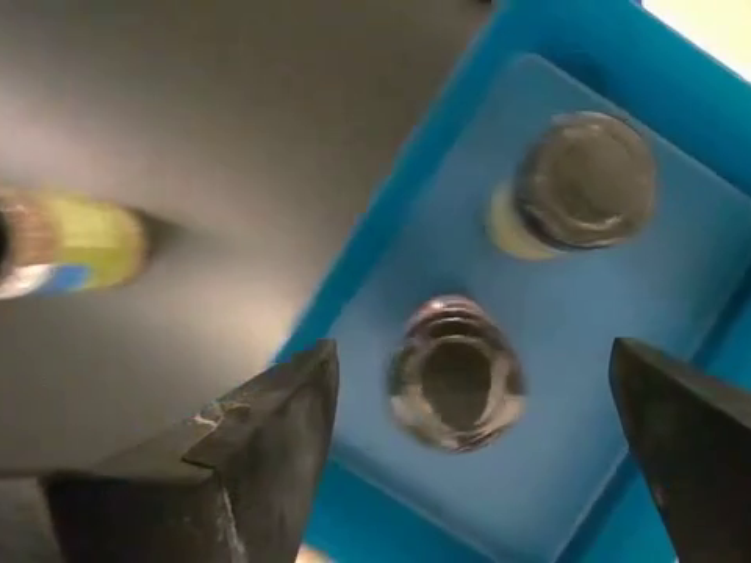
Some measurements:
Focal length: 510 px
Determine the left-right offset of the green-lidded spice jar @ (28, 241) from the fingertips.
left: 16.0cm

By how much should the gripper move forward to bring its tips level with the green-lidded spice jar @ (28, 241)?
approximately 8.1cm

